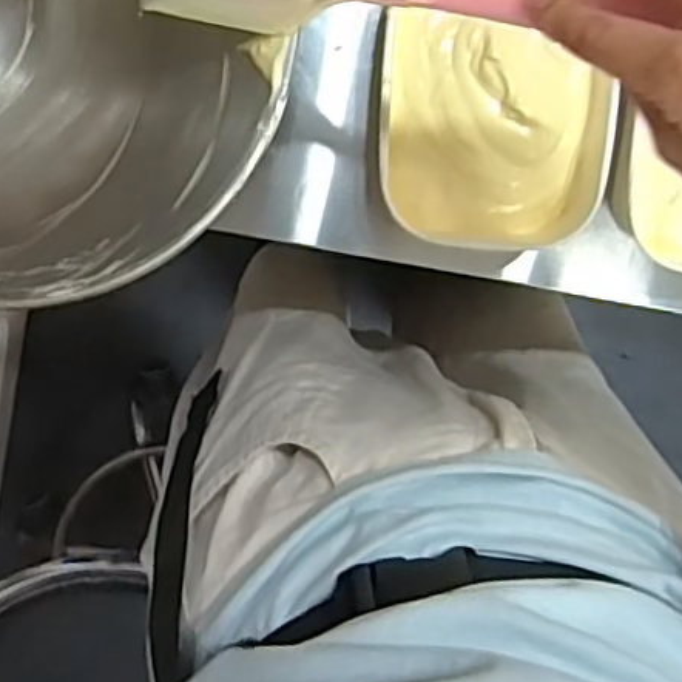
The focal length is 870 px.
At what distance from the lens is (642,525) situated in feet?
1.32

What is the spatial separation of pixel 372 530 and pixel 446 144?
0.21 meters

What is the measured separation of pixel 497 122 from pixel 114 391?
3.674 feet

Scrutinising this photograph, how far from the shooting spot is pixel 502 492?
39.8 centimetres

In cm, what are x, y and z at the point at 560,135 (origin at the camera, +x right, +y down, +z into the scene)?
(11.7, -11.0, 46.0)

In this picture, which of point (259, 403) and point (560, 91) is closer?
point (560, 91)

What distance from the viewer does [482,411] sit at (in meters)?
0.46

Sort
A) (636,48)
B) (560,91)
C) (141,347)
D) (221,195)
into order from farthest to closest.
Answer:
(141,347), (560,91), (221,195), (636,48)

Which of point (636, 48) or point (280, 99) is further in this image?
point (280, 99)

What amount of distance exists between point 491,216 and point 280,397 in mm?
154

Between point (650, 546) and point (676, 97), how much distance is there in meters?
0.22

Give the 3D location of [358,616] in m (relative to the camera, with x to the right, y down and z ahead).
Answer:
(0.006, 0.101, 0.329)

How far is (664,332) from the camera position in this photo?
1.41 meters

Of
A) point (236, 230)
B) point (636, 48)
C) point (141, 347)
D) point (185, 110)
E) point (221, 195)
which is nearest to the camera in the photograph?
point (636, 48)

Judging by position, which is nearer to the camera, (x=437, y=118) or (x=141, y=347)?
(x=437, y=118)

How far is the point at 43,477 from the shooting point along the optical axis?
140.5 cm

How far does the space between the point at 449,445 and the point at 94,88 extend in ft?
0.85

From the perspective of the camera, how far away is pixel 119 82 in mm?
444

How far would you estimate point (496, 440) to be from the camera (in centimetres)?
42.2

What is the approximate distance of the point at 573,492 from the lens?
0.40 m

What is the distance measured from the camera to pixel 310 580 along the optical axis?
1.240ft

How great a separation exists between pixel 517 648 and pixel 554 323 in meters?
0.46

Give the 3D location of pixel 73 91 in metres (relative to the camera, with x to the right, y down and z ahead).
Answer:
(-0.142, -0.132, 0.453)
